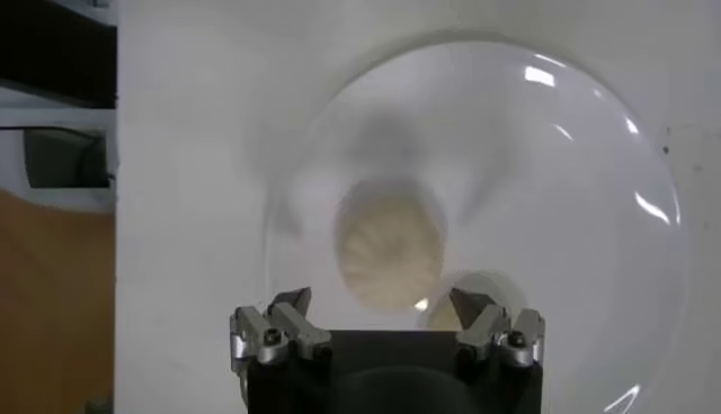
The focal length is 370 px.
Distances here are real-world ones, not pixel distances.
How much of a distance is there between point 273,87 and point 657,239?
320 millimetres

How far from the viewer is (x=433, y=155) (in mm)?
281

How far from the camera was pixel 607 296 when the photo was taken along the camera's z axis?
0.285 metres

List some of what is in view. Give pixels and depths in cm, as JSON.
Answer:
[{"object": "plate", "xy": [586, 170], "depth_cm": 28.1}]

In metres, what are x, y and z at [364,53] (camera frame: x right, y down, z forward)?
(0.000, -0.120, 0.285)

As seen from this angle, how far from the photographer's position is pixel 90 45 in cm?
67.7

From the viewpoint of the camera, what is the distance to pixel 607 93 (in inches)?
11.22

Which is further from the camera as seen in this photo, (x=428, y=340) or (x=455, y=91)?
(x=455, y=91)

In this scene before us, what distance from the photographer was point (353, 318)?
281mm

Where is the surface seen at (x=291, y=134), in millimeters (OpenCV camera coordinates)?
(-56, -57, 282)

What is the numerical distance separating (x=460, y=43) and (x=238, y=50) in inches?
6.73

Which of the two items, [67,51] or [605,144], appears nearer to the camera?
[605,144]

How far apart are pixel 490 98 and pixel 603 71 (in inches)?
3.94

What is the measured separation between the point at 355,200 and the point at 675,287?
0.258 m

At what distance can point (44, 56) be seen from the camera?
62.3 centimetres

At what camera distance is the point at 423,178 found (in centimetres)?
28.1

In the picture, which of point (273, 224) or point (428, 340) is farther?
point (273, 224)

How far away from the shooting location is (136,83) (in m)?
0.280
